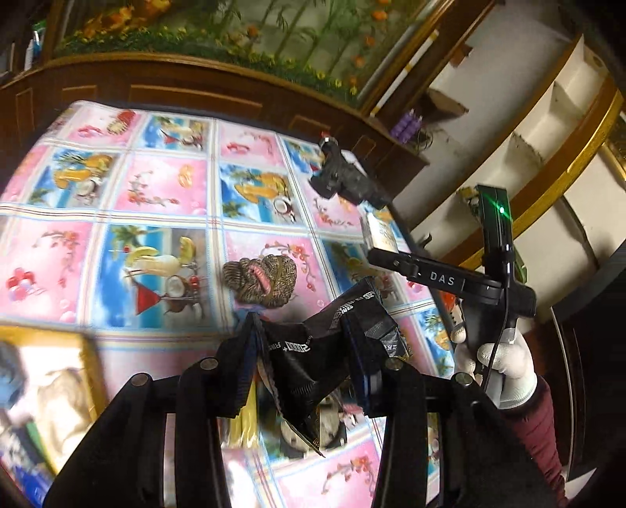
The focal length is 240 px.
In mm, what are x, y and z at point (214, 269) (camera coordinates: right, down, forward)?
(-95, 15, 254)

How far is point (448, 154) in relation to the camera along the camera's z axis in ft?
4.345

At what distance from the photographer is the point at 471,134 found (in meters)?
1.154

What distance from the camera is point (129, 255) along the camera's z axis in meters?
0.209

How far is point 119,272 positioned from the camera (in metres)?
0.194

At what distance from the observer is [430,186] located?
1.471 m

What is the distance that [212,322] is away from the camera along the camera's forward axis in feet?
0.721

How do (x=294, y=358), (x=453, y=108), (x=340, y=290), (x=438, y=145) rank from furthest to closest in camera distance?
(x=438, y=145), (x=453, y=108), (x=340, y=290), (x=294, y=358)

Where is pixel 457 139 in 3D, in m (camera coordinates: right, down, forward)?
(1.062, -0.796, 1.248)

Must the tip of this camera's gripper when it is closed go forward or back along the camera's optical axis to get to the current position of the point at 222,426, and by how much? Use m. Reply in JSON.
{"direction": "forward", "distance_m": 0.025}

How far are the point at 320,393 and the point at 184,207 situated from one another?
26.9 centimetres

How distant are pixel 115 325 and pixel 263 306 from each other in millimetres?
159

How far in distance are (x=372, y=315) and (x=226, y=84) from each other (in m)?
1.142

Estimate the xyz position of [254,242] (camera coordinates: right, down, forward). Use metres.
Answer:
(-0.060, -0.018, 0.303)

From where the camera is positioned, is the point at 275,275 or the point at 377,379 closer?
the point at 377,379

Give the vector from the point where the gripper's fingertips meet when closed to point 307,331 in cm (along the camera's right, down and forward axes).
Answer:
(0.3, 0.3, -1.4)

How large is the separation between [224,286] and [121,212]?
0.522ft

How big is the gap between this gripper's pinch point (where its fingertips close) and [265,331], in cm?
2.6

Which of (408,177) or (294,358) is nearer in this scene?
(294,358)

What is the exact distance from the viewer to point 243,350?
0.083m

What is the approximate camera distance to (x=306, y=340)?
11.1cm

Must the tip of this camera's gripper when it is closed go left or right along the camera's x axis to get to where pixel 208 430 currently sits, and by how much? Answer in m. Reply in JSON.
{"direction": "left", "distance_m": 0.023}

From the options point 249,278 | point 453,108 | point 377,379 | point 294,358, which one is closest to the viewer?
point 377,379

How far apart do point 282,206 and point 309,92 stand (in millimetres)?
985

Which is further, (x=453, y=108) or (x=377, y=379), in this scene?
(x=453, y=108)

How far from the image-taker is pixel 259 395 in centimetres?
19.5

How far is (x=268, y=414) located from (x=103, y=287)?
0.203 metres
